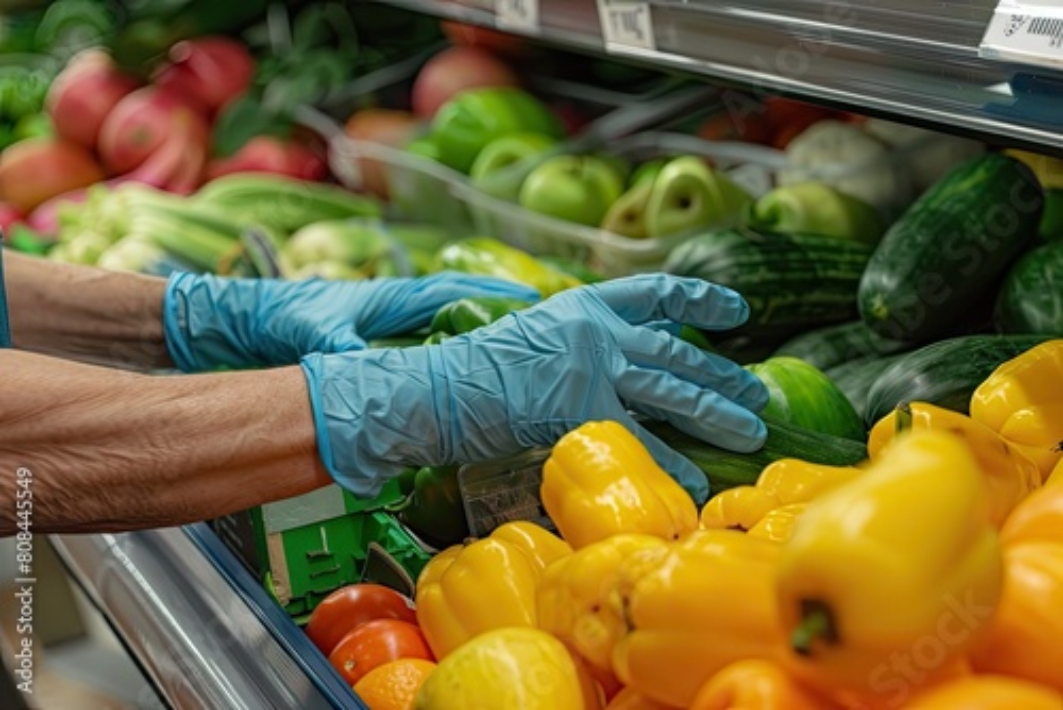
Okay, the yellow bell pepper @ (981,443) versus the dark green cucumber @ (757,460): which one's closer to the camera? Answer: The yellow bell pepper.
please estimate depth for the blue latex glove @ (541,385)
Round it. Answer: ~41 inches.
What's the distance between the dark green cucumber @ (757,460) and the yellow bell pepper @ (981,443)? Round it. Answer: ~7 inches.
